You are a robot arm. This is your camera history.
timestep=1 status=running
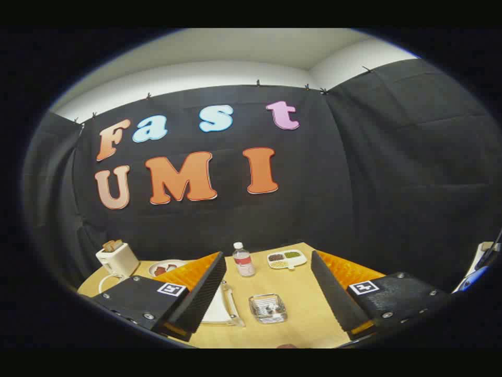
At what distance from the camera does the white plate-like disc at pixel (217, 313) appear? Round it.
roughly 14 inches
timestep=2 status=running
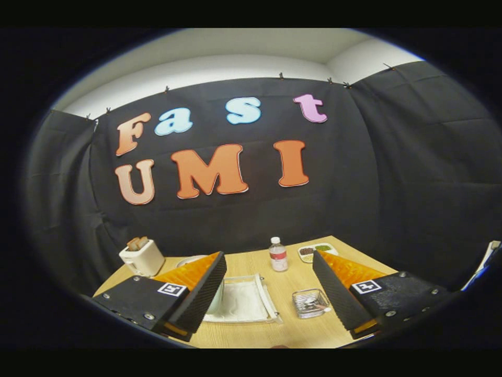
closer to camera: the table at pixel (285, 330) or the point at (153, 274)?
the table at pixel (285, 330)
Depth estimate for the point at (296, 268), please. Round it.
roughly 23 inches
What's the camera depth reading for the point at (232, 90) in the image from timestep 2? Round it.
roughly 29 inches
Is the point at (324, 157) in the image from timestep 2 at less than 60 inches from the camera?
yes
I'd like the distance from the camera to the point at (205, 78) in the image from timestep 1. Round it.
roughly 33 inches
